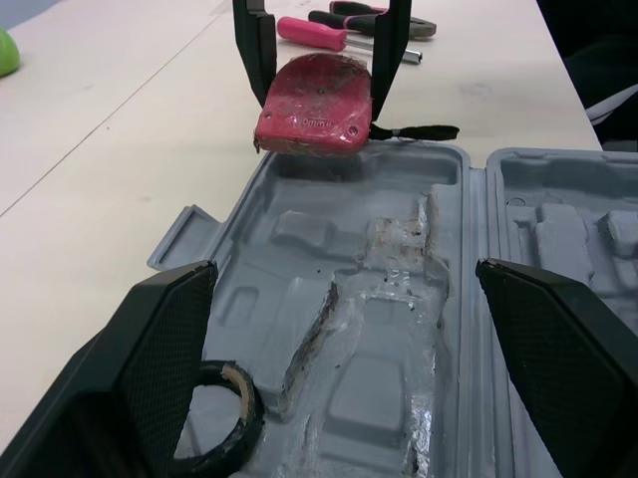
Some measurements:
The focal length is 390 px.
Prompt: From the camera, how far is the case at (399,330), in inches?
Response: approx. 6.5 inches

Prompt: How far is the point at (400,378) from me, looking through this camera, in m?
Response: approx. 0.150 metres

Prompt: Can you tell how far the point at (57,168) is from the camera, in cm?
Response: approx. 32.1 centimetres

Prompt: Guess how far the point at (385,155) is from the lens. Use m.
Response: approx. 0.239 metres

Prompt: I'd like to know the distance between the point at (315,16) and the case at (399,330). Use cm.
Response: approx. 41.7 centimetres

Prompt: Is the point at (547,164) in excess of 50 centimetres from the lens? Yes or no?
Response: no

